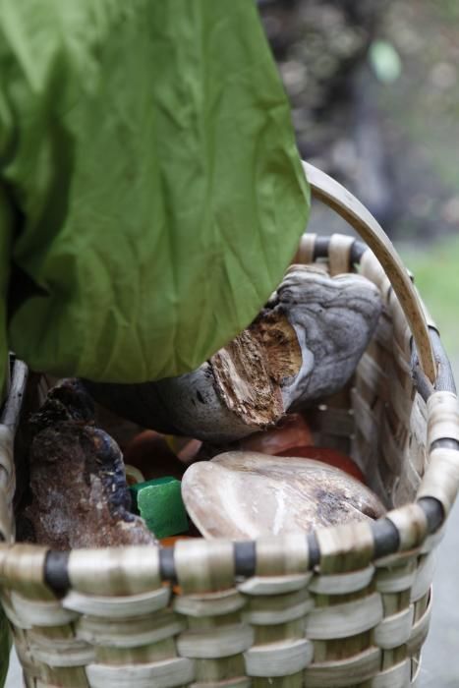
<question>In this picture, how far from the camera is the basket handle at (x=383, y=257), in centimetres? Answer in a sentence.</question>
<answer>The distance from the camera to the basket handle at (x=383, y=257) is 81.2 cm.</answer>
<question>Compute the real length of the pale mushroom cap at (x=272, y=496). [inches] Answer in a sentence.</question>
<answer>The estimated length of the pale mushroom cap at (x=272, y=496) is 4.6 in.</answer>
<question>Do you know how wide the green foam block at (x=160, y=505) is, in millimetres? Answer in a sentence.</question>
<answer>Edge to edge, the green foam block at (x=160, y=505) spans 36 mm.</answer>
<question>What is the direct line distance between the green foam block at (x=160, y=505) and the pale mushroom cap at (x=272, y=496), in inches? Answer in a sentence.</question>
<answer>The segment joining the green foam block at (x=160, y=505) and the pale mushroom cap at (x=272, y=496) has a length of 2.8 in.</answer>
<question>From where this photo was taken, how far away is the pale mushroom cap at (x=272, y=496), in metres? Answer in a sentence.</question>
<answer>Seen from the camera, the pale mushroom cap at (x=272, y=496) lies at a depth of 0.758 m.</answer>
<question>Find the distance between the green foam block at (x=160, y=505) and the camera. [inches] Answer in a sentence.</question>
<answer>The depth of the green foam block at (x=160, y=505) is 30.6 in.</answer>
